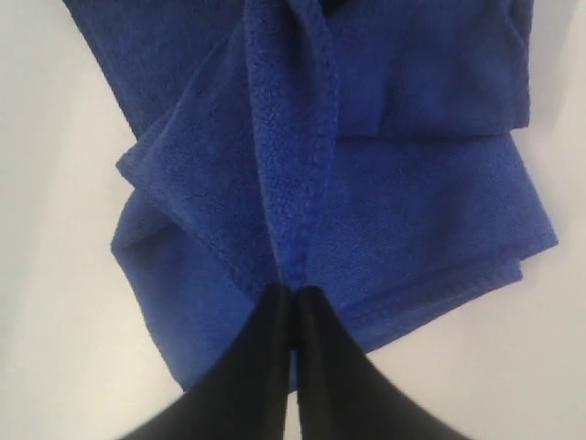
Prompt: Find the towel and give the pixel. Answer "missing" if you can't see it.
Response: [412, 183]

